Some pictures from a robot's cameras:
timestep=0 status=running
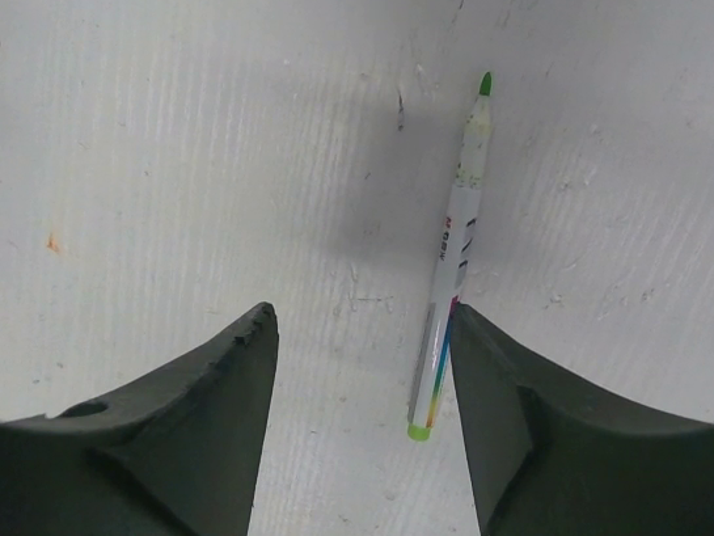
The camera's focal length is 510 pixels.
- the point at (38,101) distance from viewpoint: 19.0 cm.
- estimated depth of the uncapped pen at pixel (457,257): 18.1 cm.
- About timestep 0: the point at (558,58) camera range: 15.5 cm.
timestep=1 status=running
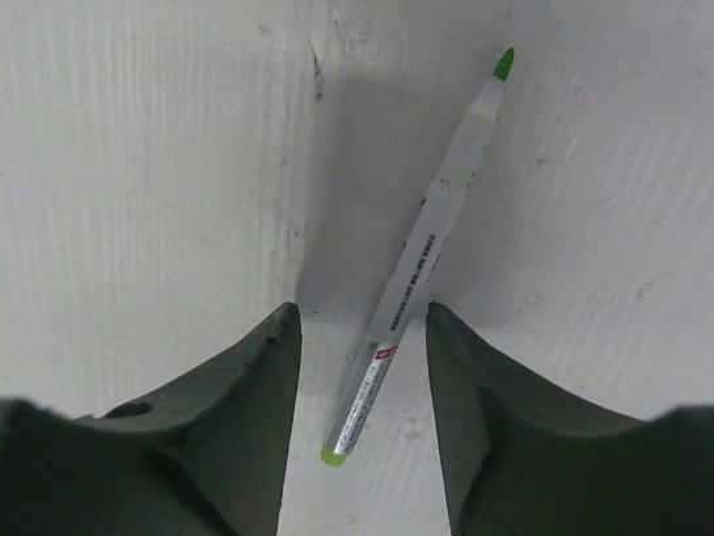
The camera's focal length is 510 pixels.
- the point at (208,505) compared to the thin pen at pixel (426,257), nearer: The point at (208,505).
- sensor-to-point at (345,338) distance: 15.8 cm.
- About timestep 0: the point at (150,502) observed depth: 6.5 cm.
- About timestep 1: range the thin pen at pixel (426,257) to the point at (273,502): 7.3 cm.
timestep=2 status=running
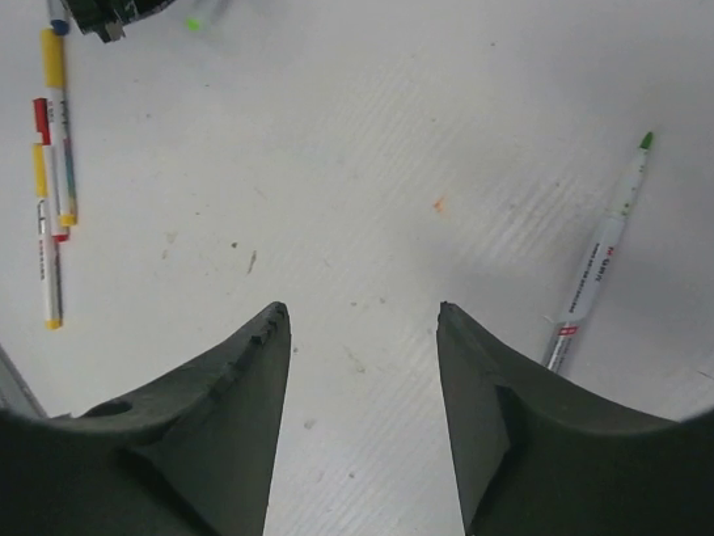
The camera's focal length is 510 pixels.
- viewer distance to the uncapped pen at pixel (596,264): 21.1 cm.
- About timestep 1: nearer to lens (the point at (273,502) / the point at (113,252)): The point at (273,502).
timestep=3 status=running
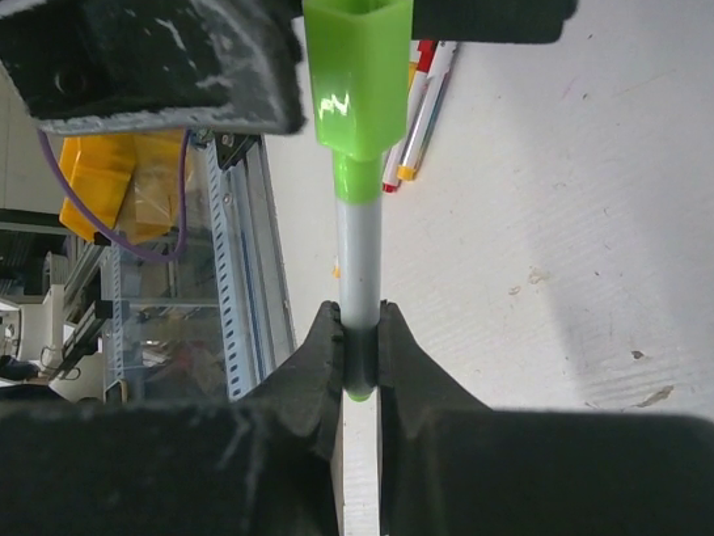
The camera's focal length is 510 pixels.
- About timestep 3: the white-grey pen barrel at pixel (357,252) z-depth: 10.4 cm.
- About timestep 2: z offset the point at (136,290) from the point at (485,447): 25.9 cm.
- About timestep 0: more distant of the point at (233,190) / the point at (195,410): The point at (233,190).
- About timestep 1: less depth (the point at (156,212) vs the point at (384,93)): The point at (384,93).
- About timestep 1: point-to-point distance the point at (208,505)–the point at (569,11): 12.1 cm.
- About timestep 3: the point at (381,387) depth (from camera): 8.7 cm.
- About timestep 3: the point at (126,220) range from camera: 79.3 cm.
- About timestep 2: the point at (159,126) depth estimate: 32.9 cm.
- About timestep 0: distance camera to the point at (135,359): 22.0 cm.
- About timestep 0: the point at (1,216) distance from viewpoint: 20.9 cm.
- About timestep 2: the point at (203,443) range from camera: 7.2 cm.
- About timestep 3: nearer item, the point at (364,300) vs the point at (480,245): The point at (364,300).
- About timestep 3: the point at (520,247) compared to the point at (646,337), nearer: The point at (646,337).
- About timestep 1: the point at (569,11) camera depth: 11.3 cm.
